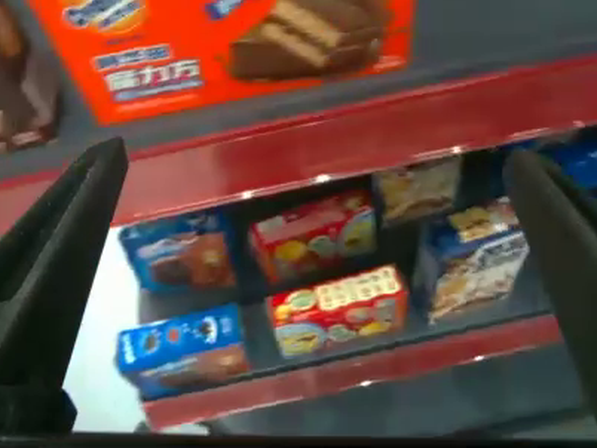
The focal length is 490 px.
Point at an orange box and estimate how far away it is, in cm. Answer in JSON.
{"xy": [205, 9], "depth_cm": 22.1}
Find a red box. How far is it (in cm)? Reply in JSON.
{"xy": [303, 239], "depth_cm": 59.9}
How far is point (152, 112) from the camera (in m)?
0.263
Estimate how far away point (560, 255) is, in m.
0.100
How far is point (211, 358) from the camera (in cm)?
53.3
